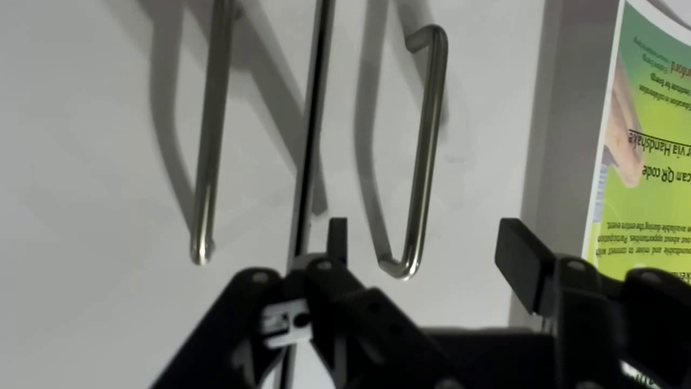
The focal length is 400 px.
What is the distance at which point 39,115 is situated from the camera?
15.7cm

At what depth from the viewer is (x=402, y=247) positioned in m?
0.204

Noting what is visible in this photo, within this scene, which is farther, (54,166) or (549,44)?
(549,44)

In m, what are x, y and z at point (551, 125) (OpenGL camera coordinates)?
(0.117, 0.041, -0.228)

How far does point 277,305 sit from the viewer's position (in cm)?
11.1

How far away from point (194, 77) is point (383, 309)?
0.445 ft

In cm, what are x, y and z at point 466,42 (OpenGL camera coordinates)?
(6.2, 8.1, -20.9)

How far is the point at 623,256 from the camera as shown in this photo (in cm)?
23.3

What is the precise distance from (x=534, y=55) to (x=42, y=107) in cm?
23.8

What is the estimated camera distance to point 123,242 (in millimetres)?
169

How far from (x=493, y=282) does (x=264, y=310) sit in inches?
6.24

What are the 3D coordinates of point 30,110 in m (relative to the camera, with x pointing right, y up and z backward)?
(-0.125, 0.034, -0.156)

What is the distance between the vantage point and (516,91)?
0.219 m

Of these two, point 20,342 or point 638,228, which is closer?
point 20,342

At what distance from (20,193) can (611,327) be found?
0.665 feet

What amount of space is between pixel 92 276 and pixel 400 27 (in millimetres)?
181

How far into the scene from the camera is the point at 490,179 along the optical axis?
0.218m

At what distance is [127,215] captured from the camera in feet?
0.554

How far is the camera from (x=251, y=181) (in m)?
0.184

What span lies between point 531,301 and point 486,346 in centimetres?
5.3

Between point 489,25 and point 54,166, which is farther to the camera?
point 489,25
